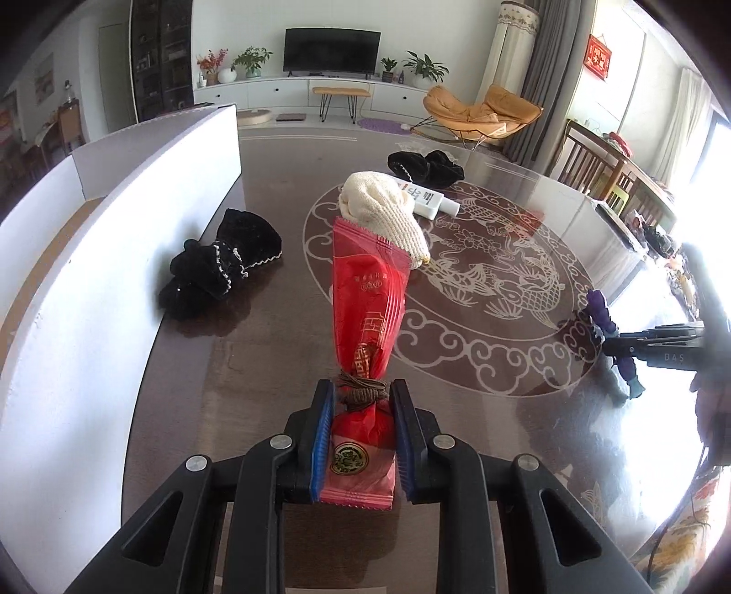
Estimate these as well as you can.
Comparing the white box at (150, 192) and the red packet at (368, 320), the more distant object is the white box.
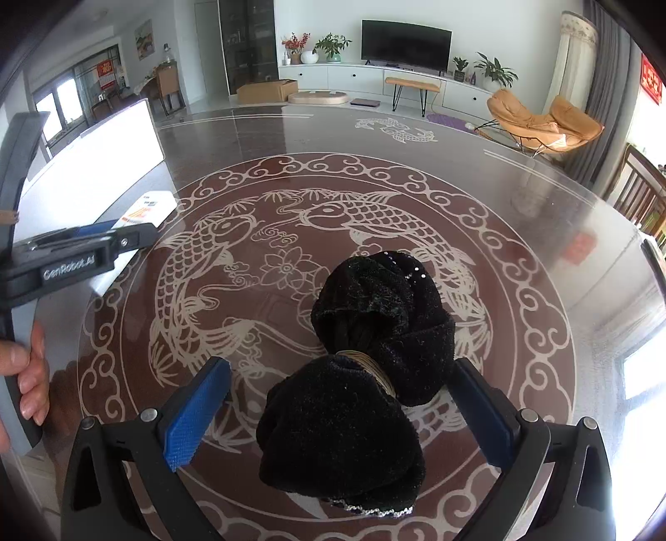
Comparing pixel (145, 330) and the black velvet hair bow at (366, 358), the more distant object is pixel (145, 330).
